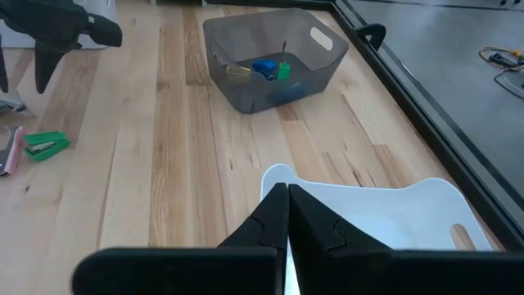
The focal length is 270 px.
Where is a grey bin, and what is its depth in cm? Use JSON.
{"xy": [246, 37], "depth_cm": 44.7}
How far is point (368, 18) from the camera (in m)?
2.898
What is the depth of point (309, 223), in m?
0.070
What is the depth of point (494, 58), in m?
2.641
